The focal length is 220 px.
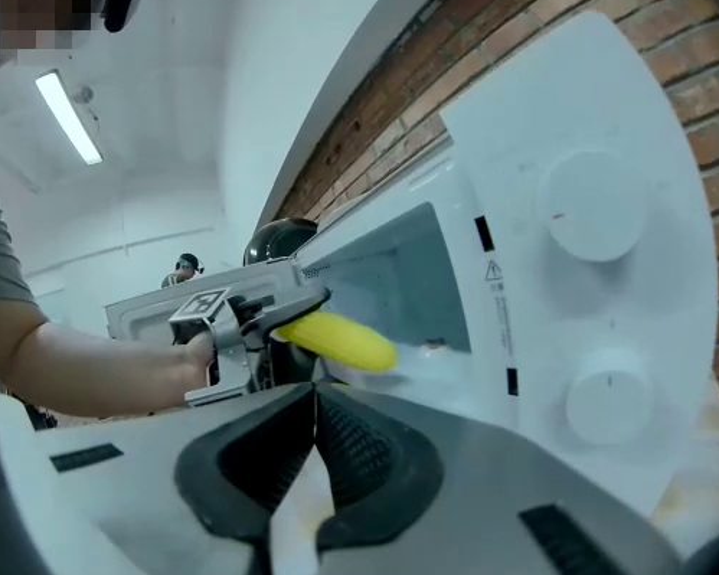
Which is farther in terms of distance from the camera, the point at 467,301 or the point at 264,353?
the point at 264,353

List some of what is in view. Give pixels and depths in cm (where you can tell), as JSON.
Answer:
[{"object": "dials", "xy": [594, 216]}, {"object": "corn", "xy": [350, 345], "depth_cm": 21.8}]

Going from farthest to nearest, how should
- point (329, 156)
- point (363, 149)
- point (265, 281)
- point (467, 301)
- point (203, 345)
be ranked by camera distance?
point (329, 156), point (363, 149), point (265, 281), point (203, 345), point (467, 301)

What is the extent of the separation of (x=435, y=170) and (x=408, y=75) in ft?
1.534

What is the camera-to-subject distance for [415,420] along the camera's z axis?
80 millimetres

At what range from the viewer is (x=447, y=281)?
44.3 cm

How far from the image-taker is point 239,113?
0.962 meters

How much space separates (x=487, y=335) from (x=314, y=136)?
728 millimetres

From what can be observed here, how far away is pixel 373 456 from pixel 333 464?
1.50 inches

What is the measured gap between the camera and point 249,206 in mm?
1240

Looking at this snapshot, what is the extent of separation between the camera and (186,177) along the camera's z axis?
7.121 ft

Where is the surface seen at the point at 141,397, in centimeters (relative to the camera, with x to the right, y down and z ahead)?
(-19.2, 10.8, 13.0)

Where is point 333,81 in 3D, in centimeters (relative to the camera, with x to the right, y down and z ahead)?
(-4.3, -50.1, 39.9)

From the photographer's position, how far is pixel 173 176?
82.33 inches

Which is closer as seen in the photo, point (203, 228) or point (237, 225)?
point (237, 225)

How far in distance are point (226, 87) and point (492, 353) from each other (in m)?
2.163

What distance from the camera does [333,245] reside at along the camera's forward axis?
26.5 centimetres

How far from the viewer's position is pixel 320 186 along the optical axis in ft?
2.578
